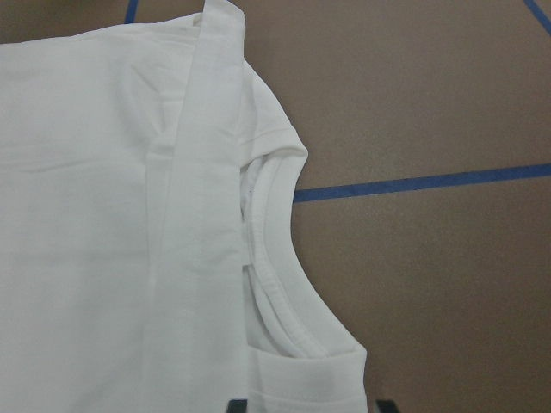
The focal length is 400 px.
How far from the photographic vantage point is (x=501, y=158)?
28.0 cm

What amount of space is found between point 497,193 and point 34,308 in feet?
0.979

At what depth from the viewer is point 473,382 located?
0.663 feet

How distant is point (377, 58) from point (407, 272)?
20.3 cm

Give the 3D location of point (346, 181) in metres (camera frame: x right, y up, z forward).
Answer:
(0.049, 0.016, 0.277)

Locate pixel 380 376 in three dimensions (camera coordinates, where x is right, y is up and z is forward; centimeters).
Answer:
(5.4, -8.9, 20.6)

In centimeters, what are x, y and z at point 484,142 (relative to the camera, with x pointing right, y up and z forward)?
(15.1, 4.6, 28.9)

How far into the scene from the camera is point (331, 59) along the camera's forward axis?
352mm

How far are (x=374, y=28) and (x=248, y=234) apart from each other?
0.809 feet

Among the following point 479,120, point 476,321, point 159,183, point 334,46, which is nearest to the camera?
point 476,321

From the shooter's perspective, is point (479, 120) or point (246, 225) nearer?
point (246, 225)

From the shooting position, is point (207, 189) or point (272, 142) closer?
point (207, 189)

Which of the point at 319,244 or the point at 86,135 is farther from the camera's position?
the point at 86,135

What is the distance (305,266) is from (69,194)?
0.171 m

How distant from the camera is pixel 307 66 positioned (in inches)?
13.74

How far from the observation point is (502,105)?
0.309 meters

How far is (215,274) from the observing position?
0.234 m

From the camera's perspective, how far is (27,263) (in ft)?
0.815

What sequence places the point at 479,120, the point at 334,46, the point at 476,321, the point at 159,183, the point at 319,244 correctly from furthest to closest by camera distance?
1. the point at 334,46
2. the point at 479,120
3. the point at 159,183
4. the point at 319,244
5. the point at 476,321

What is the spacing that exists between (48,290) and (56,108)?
16.5cm

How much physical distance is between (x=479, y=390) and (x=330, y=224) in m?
0.121

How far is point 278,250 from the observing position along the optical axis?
0.785ft

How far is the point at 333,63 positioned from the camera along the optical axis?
34.9 cm
